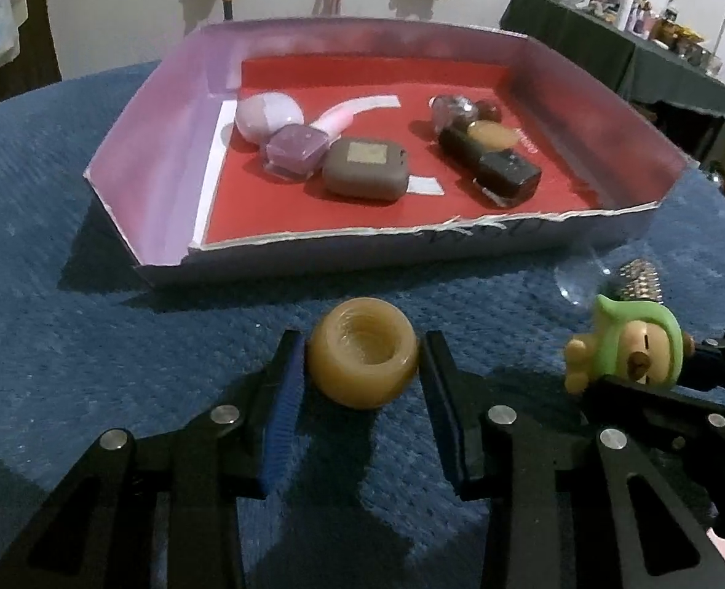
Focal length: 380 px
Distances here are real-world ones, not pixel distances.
The direct distance between pixel x=210, y=235 and pixel x=103, y=287 works out to 0.060 m.
Straight-line distance, pixel x=169, y=401 to the tray near x=364, y=247: 0.094 m.
Measured point to point, pixel x=76, y=110 and pixel x=531, y=180 are 0.384 m apart.
Pixel x=169, y=401 appears at a camera distance of 0.125 m.
In camera coordinates, the tray near x=364, y=247 has a depth of 0.141 m.
Measured in 3D, the distance from pixel x=280, y=29 to pixel x=88, y=313 is 0.237 m.
